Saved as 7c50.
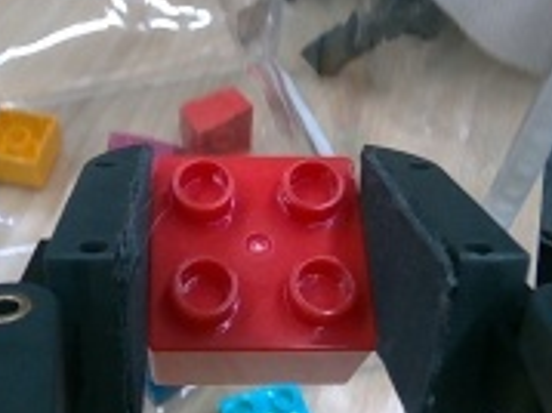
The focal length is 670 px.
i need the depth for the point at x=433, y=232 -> 0.090 meters
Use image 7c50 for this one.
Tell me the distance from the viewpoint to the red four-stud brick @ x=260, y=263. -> 0.116 meters
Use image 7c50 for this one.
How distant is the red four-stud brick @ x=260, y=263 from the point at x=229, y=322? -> 0.013 meters
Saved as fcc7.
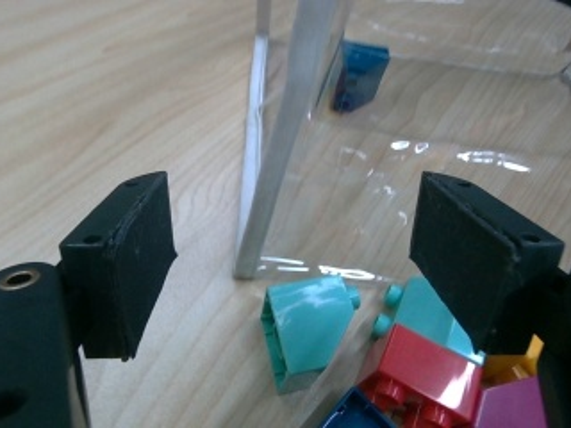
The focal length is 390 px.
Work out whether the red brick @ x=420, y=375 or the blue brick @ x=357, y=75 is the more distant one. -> The blue brick
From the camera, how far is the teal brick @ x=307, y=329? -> 0.132 meters
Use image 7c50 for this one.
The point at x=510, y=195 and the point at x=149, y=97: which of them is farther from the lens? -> The point at x=149, y=97
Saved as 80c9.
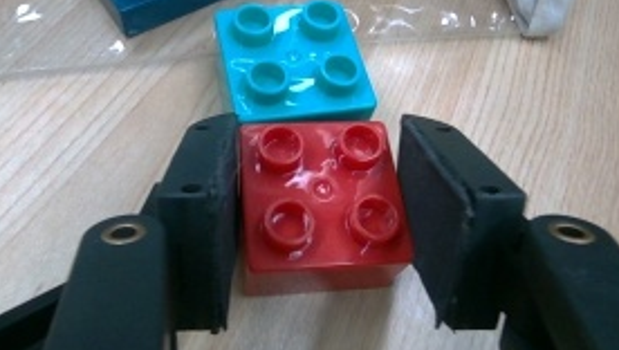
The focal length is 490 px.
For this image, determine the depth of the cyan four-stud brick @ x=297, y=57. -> 0.111 meters
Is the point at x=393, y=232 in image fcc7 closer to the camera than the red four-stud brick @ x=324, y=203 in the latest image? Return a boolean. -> False
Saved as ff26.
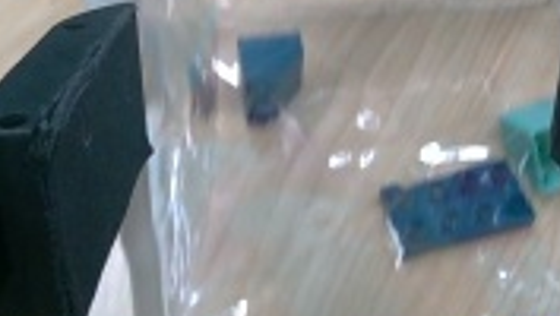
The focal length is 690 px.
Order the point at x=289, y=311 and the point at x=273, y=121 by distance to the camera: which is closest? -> The point at x=289, y=311
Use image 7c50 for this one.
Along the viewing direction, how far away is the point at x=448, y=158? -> 0.370 meters
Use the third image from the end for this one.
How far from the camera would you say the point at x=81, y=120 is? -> 0.220 meters
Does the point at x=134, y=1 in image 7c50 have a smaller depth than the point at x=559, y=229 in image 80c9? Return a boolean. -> False
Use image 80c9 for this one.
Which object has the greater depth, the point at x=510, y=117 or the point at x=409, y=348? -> The point at x=510, y=117
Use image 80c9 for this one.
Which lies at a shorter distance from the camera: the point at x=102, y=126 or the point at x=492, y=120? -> The point at x=102, y=126
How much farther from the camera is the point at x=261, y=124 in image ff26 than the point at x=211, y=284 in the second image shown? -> 0.176 meters
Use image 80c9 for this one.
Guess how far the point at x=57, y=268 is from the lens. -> 0.100 meters
